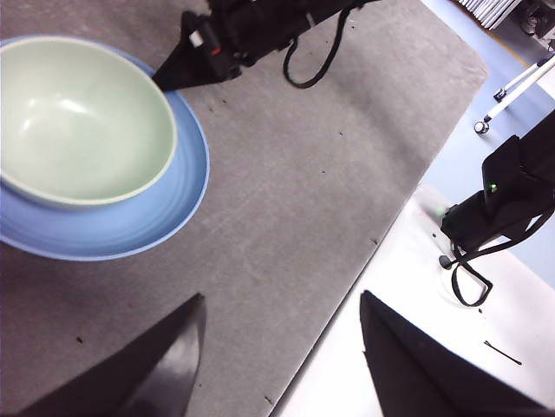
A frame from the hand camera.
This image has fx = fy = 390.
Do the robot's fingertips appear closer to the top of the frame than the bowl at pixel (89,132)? no
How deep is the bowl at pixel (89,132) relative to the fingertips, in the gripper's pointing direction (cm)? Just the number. 23
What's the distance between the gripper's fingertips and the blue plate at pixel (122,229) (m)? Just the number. 0.24
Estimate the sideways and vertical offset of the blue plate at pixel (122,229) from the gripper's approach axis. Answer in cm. 13 to the left; 6 down
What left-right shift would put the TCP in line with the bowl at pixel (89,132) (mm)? 167 to the left
